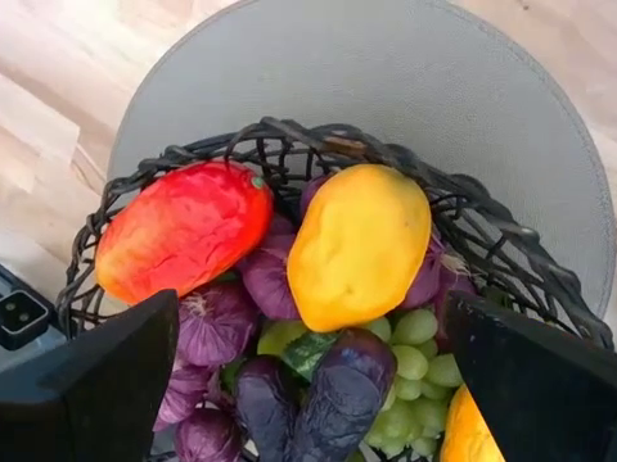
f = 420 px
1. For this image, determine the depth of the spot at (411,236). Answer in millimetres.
172 millimetres
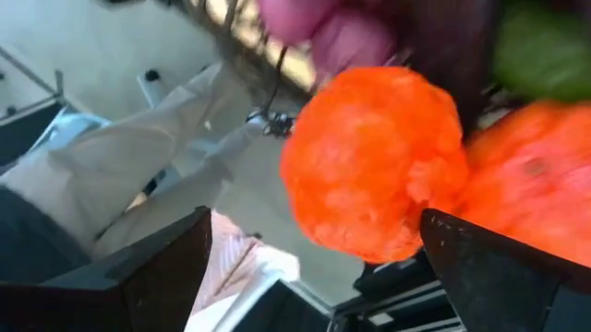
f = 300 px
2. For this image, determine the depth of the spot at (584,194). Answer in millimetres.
104 millimetres
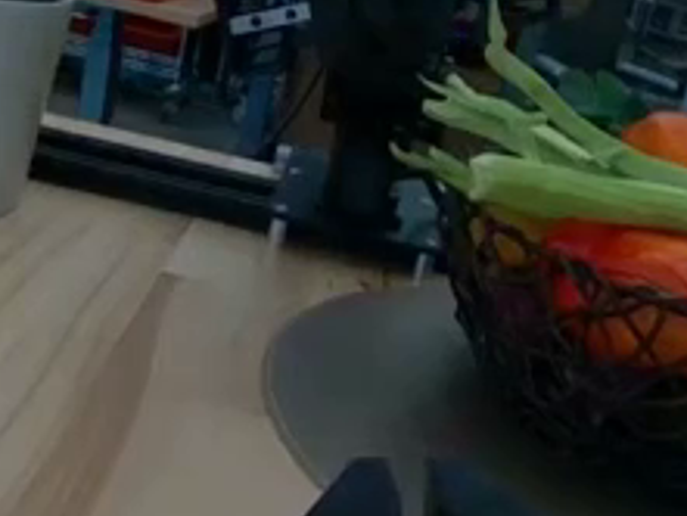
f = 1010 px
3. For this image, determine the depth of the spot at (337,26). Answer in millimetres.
555 millimetres
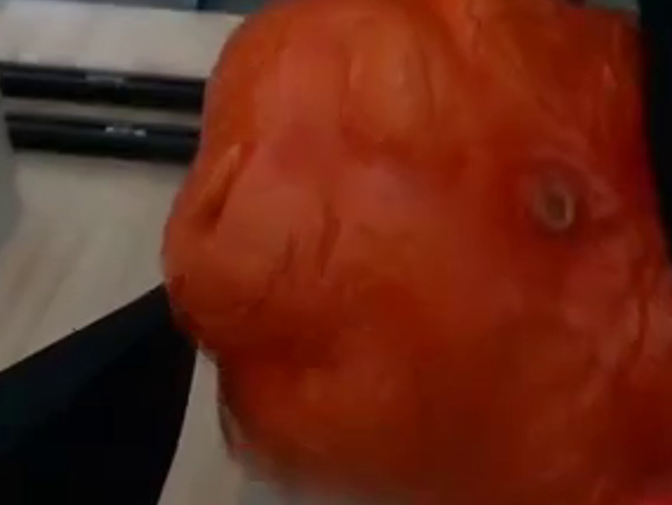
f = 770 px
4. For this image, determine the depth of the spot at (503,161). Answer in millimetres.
84 millimetres
